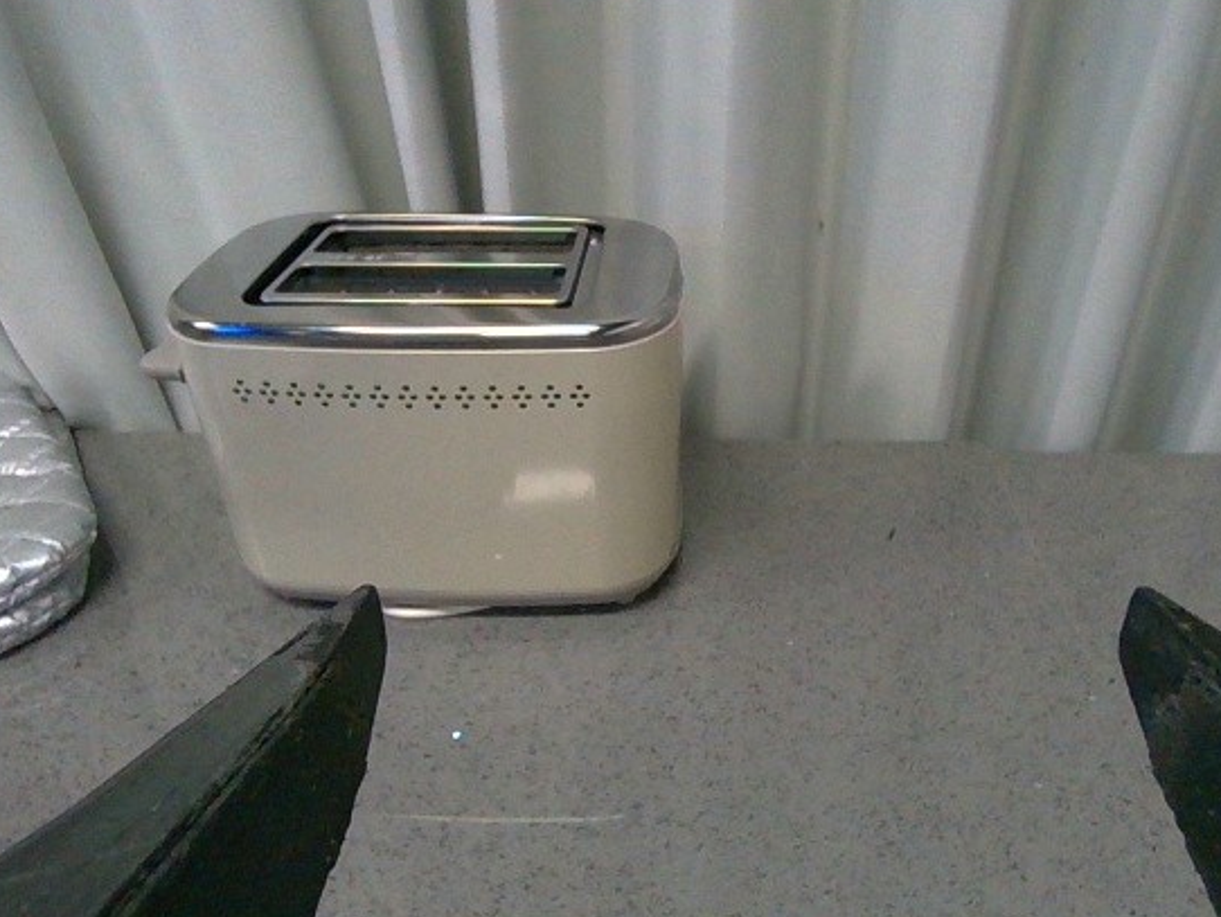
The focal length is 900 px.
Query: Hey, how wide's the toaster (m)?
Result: 0.238 m
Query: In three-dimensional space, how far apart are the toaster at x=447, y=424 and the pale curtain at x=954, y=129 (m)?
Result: 0.355 m
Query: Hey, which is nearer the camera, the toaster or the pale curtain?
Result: The toaster
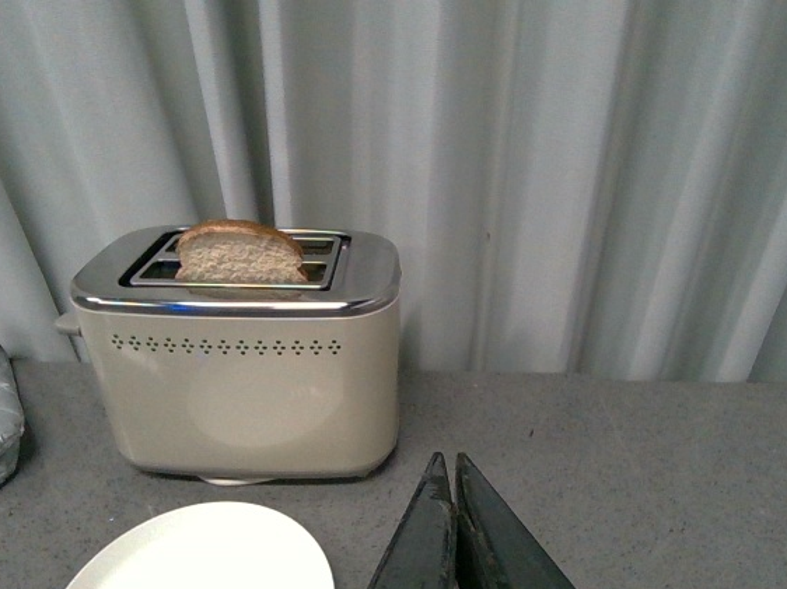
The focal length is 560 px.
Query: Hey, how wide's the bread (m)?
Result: 0.047 m
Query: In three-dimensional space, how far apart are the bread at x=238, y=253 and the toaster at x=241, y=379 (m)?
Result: 0.094 m
